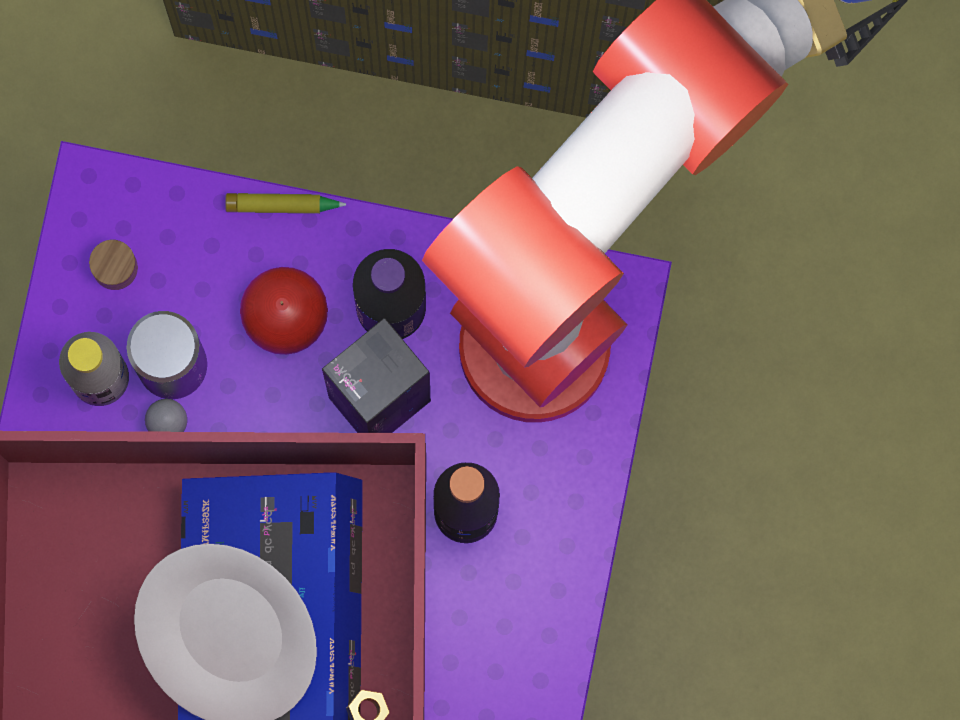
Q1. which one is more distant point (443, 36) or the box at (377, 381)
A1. point (443, 36)

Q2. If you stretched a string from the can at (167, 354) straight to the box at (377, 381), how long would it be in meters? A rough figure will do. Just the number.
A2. 0.2

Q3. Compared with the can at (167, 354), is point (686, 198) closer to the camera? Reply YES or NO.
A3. NO

